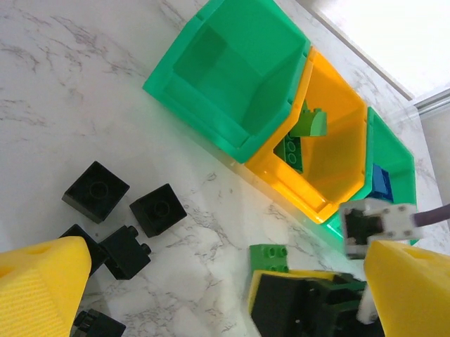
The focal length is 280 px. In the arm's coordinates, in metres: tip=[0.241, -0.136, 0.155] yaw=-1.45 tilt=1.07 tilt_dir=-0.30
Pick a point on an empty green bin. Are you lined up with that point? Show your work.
Empty green bin: pixel (232, 77)
Going straight down, the gripper lands at: (123, 267)
Error right in the picture ≈ 0.109 m
Error up in the picture ≈ 0.234 m
Picture right, in the arm's axes = (cos(yaw), sin(yaw)) = (cos(-1.45), sin(-1.45)) = (0.121, -0.993)
Picture up, in the arm's axes = (-sin(yaw), cos(yaw)) = (0.993, 0.121)
Move = error right × picture right + error up × picture up = 0.109 × (0.121, -0.993) + 0.234 × (0.993, 0.121) = (0.246, -0.080) m
New position = tip + move = (0.241, -0.136) + (0.246, -0.080) = (0.487, -0.216) m
Distance to move = √(0.246² + (-0.080)²) = 0.259 m
Lined up (within 0.02 m)? 0.259 ≥ 0.02, so no
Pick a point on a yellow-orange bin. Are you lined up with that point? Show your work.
Yellow-orange bin: pixel (337, 133)
Going straight down, the gripper lands at: (123, 267)
Error right in the picture ≈ 0.266 m
Error up in the picture ≈ 0.189 m
Picture right, in the arm's axes = (cos(yaw), sin(yaw)) = (cos(-1.45), sin(-1.45)) = (0.121, -0.993)
Picture up, in the arm's axes = (-sin(yaw), cos(yaw)) = (0.993, 0.121)
Move = error right × picture right + error up × picture up = 0.266 × (0.121, -0.993) + 0.189 × (0.993, 0.121) = (0.220, -0.241) m
New position = tip + move = (0.241, -0.136) + (0.220, -0.241) = (0.461, -0.377) m
Distance to move = √(0.220² + (-0.241)²) = 0.326 m
Lined up (within 0.02 m)? 0.326 ≥ 0.02, so no
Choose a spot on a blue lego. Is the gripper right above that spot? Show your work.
Blue lego: pixel (381, 184)
Going straight down, the gripper lands at: (123, 267)
Error right in the picture ≈ 0.299 m
Error up in the picture ≈ 0.112 m
Picture right, in the arm's axes = (cos(yaw), sin(yaw)) = (cos(-1.45), sin(-1.45)) = (0.121, -0.993)
Picture up, in the arm's axes = (-sin(yaw), cos(yaw)) = (0.993, 0.121)
Move = error right × picture right + error up × picture up = 0.299 × (0.121, -0.993) + 0.112 × (0.993, 0.121) = (0.147, -0.283) m
New position = tip + move = (0.241, -0.136) + (0.147, -0.283) = (0.388, -0.419) m
Distance to move = √(0.147² + (-0.283)²) = 0.319 m
Lined up (within 0.02 m)? 0.319 ≥ 0.02, so no
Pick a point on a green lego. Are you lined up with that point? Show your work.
Green lego: pixel (269, 257)
Going straight down, the gripper lands at: (123, 267)
Error right in the picture ≈ 0.143 m
Error up in the picture ≈ 0.016 m
Picture right, in the arm's axes = (cos(yaw), sin(yaw)) = (cos(-1.45), sin(-1.45)) = (0.121, -0.993)
Picture up, in the arm's axes = (-sin(yaw), cos(yaw)) = (0.993, 0.121)
Move = error right × picture right + error up × picture up = 0.143 × (0.121, -0.993) + 0.016 × (0.993, 0.121) = (0.033, -0.140) m
New position = tip + move = (0.241, -0.136) + (0.033, -0.140) = (0.274, -0.276) m
Distance to move = √(0.033² + (-0.140)²) = 0.144 m
Lined up (within 0.02 m)? 0.144 ≥ 0.02, so no
